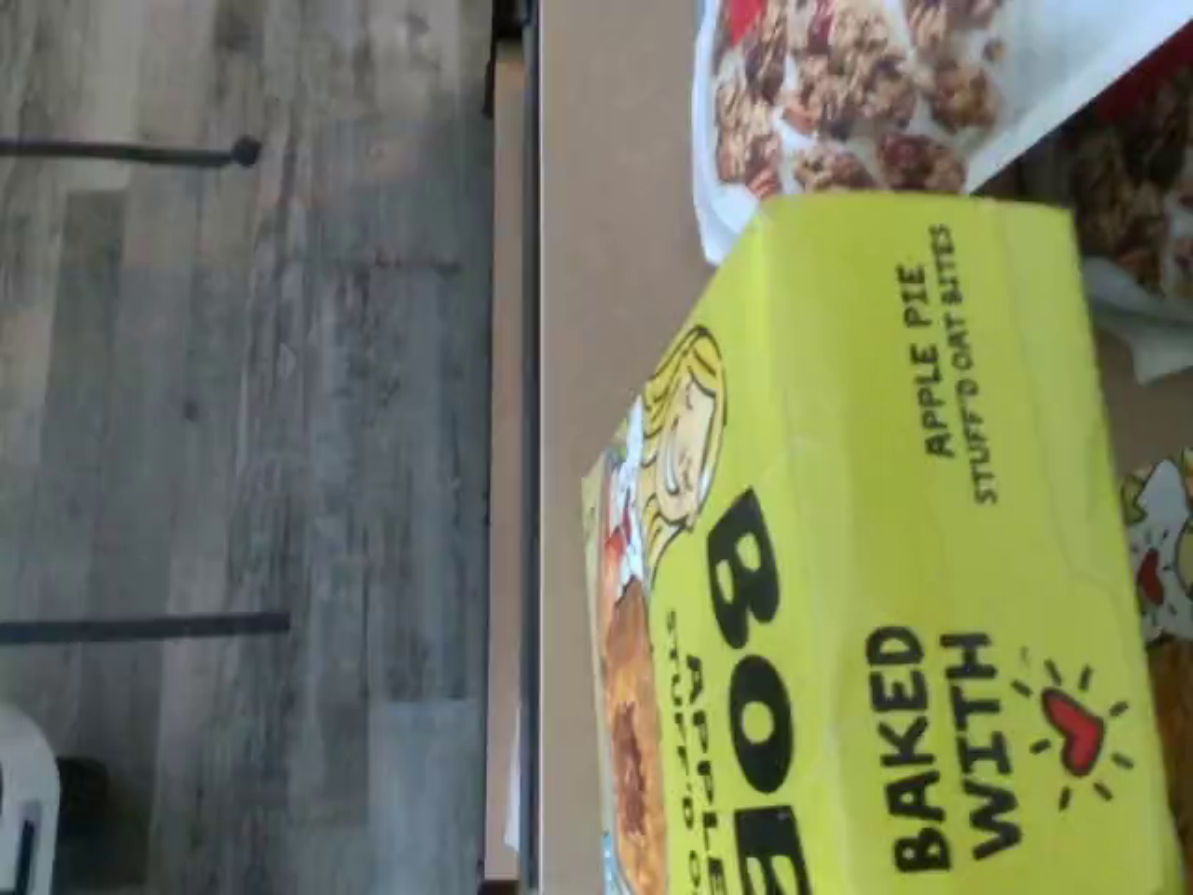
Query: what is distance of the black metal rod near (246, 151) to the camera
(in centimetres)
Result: about 112.4 cm
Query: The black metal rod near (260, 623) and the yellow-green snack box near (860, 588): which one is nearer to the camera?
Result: the yellow-green snack box
